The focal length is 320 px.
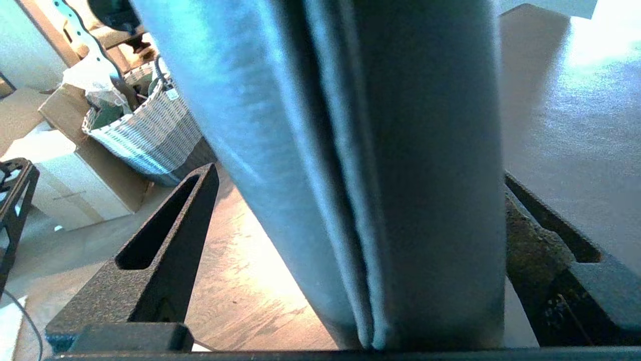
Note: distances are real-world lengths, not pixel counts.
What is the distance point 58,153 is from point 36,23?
660mm

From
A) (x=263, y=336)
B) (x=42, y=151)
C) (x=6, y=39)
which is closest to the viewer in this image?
(x=263, y=336)

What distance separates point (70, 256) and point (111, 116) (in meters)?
0.51

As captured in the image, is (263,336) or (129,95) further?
(129,95)

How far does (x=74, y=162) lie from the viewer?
3.285 ft

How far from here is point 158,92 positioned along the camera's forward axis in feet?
3.40

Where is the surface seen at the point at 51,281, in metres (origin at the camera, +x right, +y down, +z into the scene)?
(-0.890, 0.316, 1.044)

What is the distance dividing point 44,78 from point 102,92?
480mm

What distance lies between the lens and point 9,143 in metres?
1.08

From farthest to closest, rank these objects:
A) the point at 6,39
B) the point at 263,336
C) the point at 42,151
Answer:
the point at 6,39 → the point at 42,151 → the point at 263,336

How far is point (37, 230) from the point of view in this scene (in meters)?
1.26

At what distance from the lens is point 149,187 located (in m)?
1.28

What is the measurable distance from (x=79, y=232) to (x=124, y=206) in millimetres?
221

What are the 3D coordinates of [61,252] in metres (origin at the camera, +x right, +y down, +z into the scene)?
(-0.930, 0.241, 1.132)

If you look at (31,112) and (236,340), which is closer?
(236,340)

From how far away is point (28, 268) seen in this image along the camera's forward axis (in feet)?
3.65

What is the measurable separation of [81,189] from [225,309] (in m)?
0.68

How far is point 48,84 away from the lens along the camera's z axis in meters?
1.33

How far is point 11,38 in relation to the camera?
1216 mm

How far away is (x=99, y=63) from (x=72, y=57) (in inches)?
19.17

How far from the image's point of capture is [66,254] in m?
1.12

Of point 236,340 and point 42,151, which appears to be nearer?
point 236,340

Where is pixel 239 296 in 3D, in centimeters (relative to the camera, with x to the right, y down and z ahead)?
(-22.6, 30.4, 87.4)
